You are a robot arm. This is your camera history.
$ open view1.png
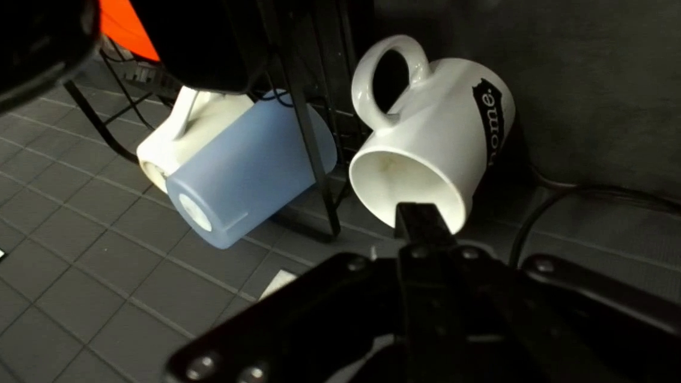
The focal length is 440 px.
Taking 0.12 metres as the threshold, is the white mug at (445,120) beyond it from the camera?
Yes

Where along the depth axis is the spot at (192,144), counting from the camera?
The spot at (192,144) is at a depth of 0.367 metres.

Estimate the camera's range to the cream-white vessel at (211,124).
The camera sees the cream-white vessel at (211,124) at a depth of 0.380 metres.

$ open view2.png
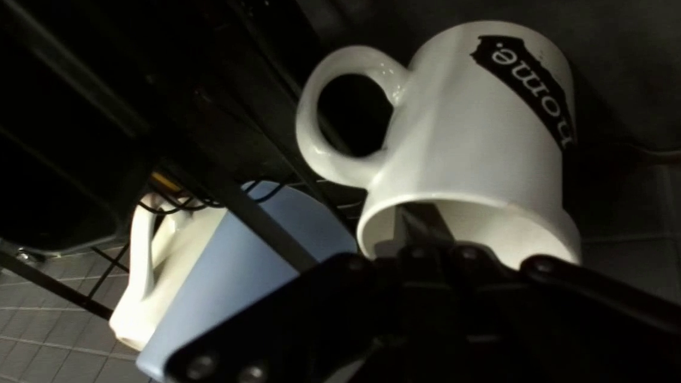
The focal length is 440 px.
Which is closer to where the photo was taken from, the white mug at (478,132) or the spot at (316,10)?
From the camera's viewpoint, the closer of the white mug at (478,132) and the spot at (316,10) is the white mug at (478,132).

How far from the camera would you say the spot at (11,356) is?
The camera sees the spot at (11,356) at a depth of 0.623 metres.

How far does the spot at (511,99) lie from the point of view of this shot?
The picture puts the spot at (511,99) at a depth of 0.175 metres.

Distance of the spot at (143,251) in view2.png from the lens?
From where the picture was taken, the spot at (143,251) in view2.png is about 0.283 metres away.

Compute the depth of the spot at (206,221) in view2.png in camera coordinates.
Looking through the camera, the spot at (206,221) in view2.png is about 0.304 metres away.

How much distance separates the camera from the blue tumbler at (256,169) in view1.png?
The z-distance from the camera to the blue tumbler at (256,169) in view1.png is 0.342 metres.

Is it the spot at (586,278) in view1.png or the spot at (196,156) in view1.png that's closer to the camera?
Between the spot at (196,156) in view1.png and the spot at (586,278) in view1.png, the nearer to the camera turns out to be the spot at (586,278) in view1.png.

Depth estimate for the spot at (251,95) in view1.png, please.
The camera sees the spot at (251,95) in view1.png at a depth of 0.405 metres.

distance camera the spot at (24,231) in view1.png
The spot at (24,231) in view1.png has a depth from the camera of 0.503 metres.

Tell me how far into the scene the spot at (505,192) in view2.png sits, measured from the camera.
The range from the camera to the spot at (505,192) in view2.png is 0.148 metres.

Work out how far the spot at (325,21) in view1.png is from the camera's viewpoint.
Seen from the camera, the spot at (325,21) in view1.png lies at a depth of 0.303 metres.

